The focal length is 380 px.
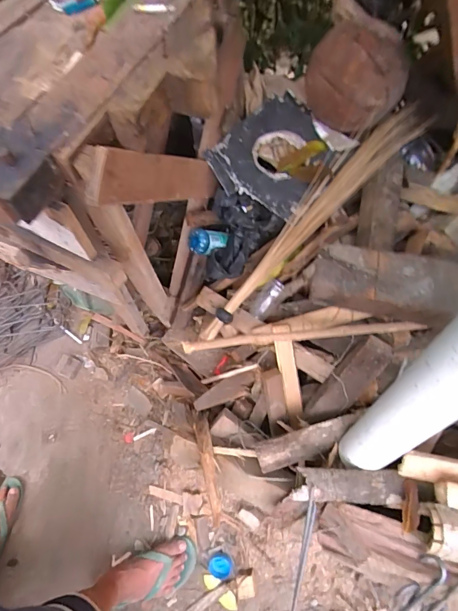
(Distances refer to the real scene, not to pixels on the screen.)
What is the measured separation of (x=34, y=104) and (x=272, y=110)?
597mm

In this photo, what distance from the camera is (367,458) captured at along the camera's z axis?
2.376 feet

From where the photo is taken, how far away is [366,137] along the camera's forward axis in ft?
2.900

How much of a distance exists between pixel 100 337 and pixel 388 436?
0.911 meters

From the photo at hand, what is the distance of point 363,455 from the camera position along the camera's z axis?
0.715 m

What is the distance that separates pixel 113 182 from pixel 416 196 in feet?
2.251

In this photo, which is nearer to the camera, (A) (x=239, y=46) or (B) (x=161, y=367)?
(A) (x=239, y=46)

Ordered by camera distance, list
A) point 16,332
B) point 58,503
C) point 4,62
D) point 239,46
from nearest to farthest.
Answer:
point 4,62
point 239,46
point 58,503
point 16,332

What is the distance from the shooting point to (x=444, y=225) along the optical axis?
79.3 centimetres

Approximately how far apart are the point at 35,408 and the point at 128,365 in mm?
331

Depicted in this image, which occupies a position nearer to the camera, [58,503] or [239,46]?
[239,46]

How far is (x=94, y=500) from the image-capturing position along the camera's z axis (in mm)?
1068

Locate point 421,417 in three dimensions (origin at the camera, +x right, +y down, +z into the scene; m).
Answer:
(0.276, 0.161, 0.545)

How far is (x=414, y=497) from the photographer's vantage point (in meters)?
0.696

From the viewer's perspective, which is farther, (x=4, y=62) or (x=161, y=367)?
(x=161, y=367)

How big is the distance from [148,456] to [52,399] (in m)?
0.372

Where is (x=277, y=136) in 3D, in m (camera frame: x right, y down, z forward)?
(0.121, -0.422, 0.947)

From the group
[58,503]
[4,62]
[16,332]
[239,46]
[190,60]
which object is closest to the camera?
[190,60]

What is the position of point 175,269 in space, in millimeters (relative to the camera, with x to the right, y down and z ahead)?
(-137, -93, 982)

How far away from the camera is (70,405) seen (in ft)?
3.871

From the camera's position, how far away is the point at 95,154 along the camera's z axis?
54.6 centimetres

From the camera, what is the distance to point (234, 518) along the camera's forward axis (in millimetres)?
969

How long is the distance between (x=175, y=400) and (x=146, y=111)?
2.473 ft
